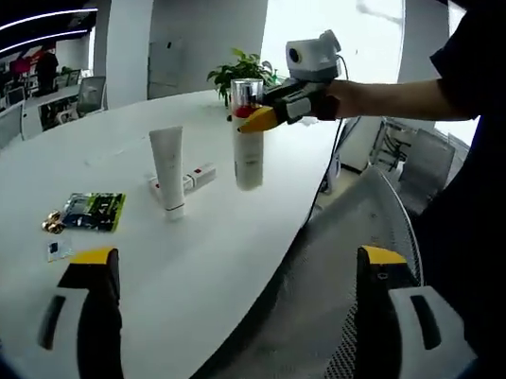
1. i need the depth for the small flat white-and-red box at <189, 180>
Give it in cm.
roughly 44.8 cm
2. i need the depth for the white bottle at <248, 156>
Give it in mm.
roughly 277 mm
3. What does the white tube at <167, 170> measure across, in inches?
roughly 1.8 in
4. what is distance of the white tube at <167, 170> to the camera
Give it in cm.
roughly 31.1 cm
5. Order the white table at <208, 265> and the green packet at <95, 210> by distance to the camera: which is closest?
the white table
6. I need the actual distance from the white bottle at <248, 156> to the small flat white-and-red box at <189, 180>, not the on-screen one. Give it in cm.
roughly 22.0 cm
